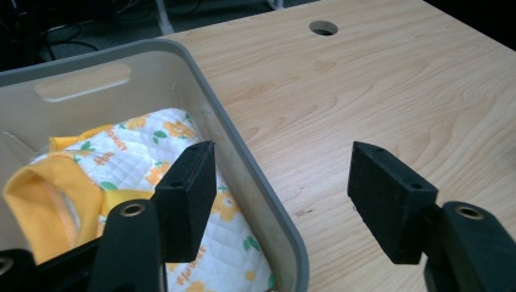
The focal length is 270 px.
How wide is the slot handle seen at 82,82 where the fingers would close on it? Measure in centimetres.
Around 2.4 cm
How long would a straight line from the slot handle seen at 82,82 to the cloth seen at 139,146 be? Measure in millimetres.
Around 87 mm
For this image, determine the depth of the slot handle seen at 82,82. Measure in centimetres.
Around 25.3 cm
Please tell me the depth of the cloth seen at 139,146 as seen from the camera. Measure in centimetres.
Around 24.3 cm
